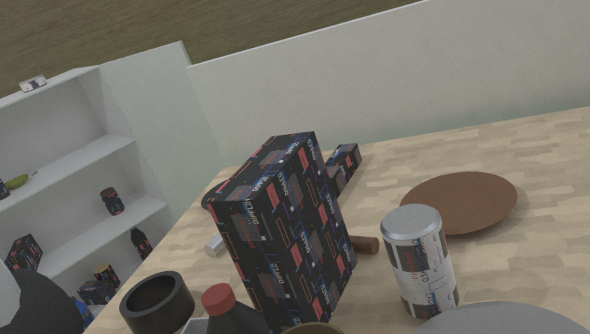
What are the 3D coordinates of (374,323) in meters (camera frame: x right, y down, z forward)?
(0.095, 0.186, 0.569)

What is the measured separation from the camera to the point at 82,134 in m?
1.963

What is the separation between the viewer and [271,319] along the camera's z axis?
571 mm

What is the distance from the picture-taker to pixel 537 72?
90.1cm

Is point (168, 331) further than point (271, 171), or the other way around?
point (168, 331)

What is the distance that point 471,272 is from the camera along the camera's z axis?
0.592 meters

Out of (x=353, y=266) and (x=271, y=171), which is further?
(x=353, y=266)

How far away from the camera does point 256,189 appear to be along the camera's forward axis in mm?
497

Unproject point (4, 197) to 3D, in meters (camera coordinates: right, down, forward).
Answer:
(-1.000, 0.104, 1.639)

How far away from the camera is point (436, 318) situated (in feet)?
1.722

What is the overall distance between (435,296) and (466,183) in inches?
11.08

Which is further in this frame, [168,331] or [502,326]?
[168,331]

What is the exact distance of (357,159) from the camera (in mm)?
946

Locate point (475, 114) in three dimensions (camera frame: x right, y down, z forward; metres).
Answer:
(0.370, -0.107, 0.975)

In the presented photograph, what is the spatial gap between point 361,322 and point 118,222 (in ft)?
5.065

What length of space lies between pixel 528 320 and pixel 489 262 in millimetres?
115

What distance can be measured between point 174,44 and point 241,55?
0.547 metres

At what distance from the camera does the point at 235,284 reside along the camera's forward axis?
2.391 feet

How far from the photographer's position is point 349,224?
776 millimetres

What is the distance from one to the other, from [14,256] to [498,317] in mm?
1696

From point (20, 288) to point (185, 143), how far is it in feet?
4.066
